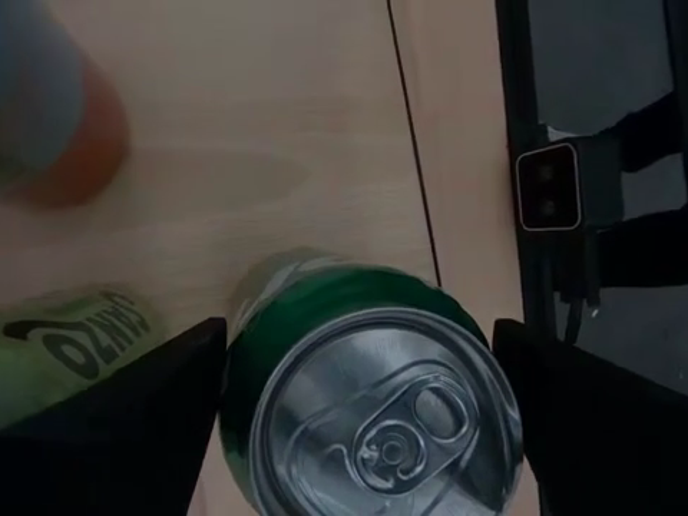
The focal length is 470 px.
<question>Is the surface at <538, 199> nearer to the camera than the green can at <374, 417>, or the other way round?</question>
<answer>the green can at <374, 417></answer>
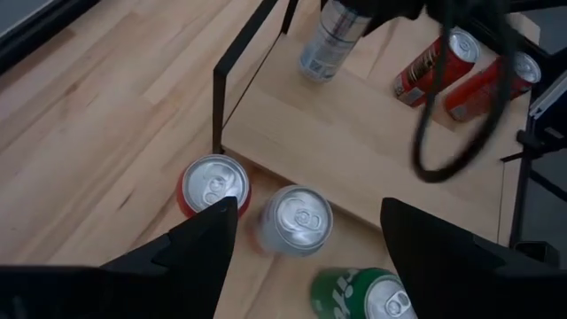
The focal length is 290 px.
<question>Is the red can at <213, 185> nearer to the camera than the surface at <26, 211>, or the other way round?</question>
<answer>the red can at <213, 185></answer>
